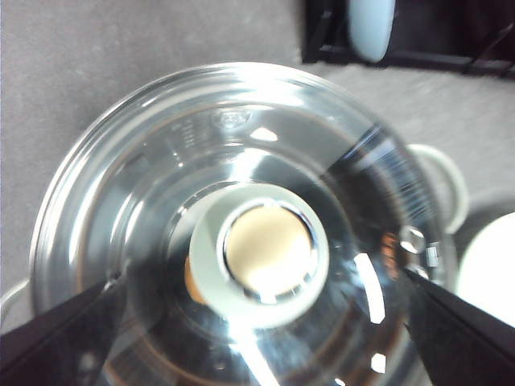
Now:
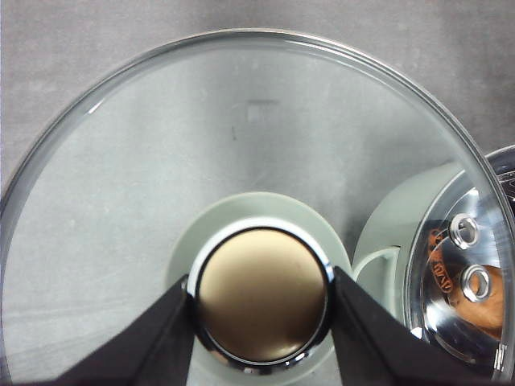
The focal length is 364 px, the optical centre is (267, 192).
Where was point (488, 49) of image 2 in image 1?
[191, 0]
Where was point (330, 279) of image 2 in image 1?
on the gripper
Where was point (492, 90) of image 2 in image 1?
[209, 41]
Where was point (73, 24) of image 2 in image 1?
out of view
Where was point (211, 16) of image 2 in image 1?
out of view
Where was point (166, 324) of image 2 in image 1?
on the gripper
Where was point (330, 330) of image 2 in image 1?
on the gripper
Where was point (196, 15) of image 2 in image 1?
out of view
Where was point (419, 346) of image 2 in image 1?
on the gripper
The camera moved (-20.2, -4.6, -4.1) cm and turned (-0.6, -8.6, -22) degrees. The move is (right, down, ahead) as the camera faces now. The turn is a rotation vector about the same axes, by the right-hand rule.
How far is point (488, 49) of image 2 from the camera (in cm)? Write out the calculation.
In image 1: (191, 0)
Lens distortion: small
Corrected for the turn = (191, 0) rotated by (0.6, 8.6, 22) degrees = (323, -8)
Disparity in x = 323 − 488 = -165 px
Pixels from centre = 323 − 267 = 56 px
Depth = (focal length × move right − pixels from centre × move ahead) ÷ disparity = (364 × (-20.2) − 56 × (-4.1)) ÷ (-165) = (-7352.8 − (-229.6)) ÷ (-165) = -7123.2 ÷ (-165) = 43.2 cm
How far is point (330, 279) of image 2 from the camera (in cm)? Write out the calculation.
In image 1: it moves with the camera, so can't triangulate
Estimated depth ≈ 10.6 cm
